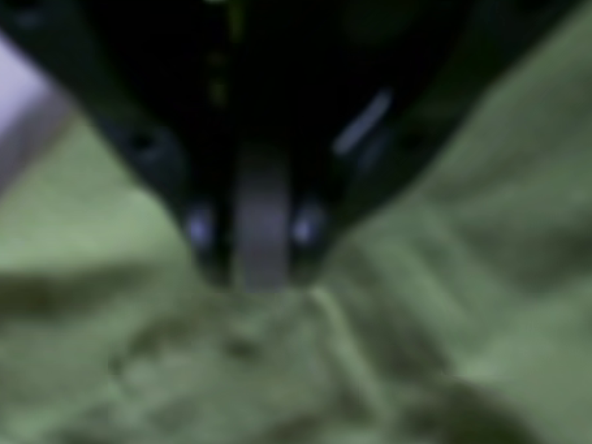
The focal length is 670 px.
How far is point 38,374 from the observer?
151mm

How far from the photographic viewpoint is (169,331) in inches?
5.64

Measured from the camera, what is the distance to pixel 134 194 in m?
0.139

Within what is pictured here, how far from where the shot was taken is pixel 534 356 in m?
0.126

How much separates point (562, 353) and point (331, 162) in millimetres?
64

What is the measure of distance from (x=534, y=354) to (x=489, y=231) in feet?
0.077

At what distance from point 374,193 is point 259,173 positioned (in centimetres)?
1.6

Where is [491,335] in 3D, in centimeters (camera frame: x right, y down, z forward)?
(3.6, 2.1, 12.7)

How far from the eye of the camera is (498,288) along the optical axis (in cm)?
12.5

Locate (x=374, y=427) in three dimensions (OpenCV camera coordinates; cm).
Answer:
(1.5, 4.0, 13.4)

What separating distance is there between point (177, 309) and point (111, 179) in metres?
0.031

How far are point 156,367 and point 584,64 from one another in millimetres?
103

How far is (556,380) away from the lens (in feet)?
0.412

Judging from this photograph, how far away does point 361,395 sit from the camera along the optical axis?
5.27 inches

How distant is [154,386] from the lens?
0.146 m

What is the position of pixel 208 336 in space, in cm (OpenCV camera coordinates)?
(-1.9, 2.5, 14.1)

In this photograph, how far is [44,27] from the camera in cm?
6.4
